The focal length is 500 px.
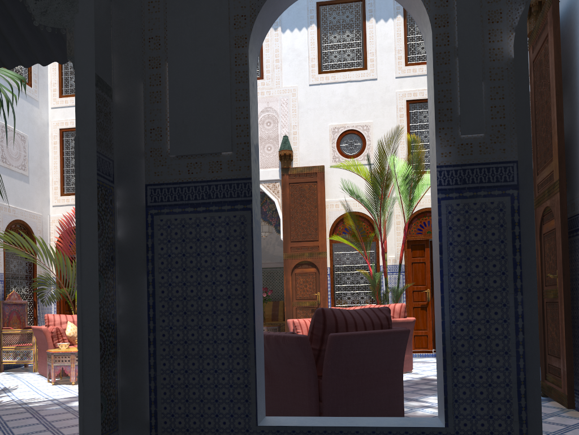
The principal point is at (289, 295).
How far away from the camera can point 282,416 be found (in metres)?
2.69

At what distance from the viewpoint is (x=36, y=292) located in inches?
265

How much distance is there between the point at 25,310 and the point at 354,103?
5050 millimetres

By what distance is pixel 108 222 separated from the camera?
1.97 meters

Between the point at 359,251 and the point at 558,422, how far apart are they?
3.35m

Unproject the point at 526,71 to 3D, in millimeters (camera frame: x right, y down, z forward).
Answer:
(808, -765, 1692)

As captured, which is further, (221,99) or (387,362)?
(387,362)

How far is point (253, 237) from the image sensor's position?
1.94 m

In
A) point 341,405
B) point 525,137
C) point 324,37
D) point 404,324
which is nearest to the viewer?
point 525,137

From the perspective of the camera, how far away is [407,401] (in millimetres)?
3488

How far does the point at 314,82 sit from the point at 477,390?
226 inches

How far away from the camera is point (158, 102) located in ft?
6.58

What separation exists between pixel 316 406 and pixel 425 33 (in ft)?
5.58

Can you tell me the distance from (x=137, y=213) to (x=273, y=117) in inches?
200

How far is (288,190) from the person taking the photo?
258 inches

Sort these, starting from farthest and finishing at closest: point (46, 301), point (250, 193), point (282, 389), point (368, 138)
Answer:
point (46, 301) > point (368, 138) > point (282, 389) > point (250, 193)

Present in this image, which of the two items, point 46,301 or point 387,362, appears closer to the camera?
point 387,362

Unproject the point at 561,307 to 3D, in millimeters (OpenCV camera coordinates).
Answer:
(1618, 71, 2950)

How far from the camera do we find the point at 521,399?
1.79 meters

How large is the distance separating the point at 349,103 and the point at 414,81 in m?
0.86

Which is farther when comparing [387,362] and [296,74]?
[296,74]

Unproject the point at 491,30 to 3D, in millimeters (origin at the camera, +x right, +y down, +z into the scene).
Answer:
(746, -978, 1828)

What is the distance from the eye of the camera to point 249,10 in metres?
1.96
